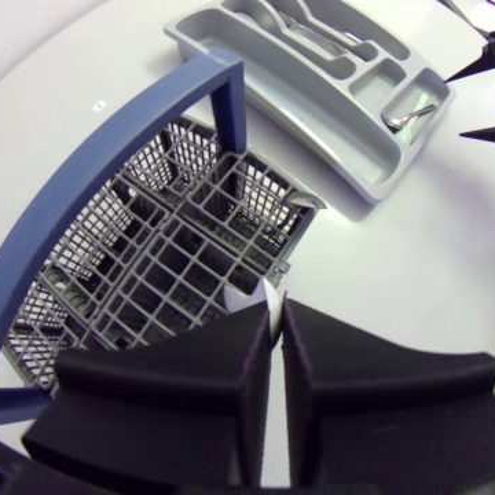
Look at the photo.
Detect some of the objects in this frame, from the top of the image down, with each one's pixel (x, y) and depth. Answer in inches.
1. gray plastic cutlery tray: [327, 73], 15.8 in
2. silver spoon: [396, 125], 14.9 in

